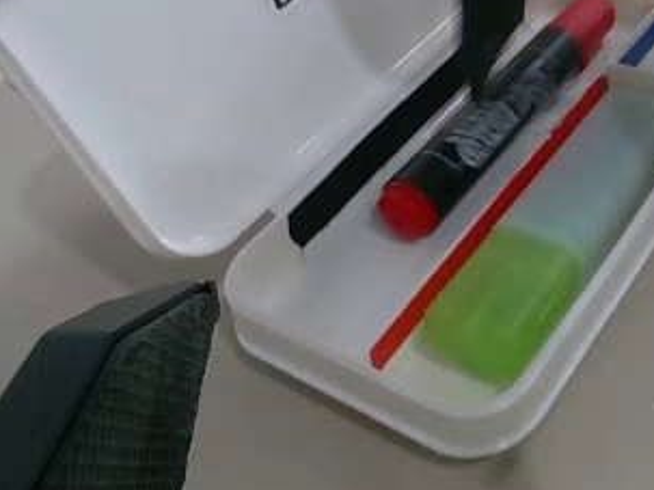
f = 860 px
What's the 3D distance the open white pencil case seen at 467,385 to the green-capped marker seen at 527,281? Use cm. Round it.
Answer:
3 cm.
Report the depth value at the open white pencil case seen at 467,385. Use cm. Round it.
Answer:
20 cm.
Please estimate how far the spot at pixel 456,404 lies from the spot at pixel 616,158. Use cm. Round it.
Answer:
9 cm.
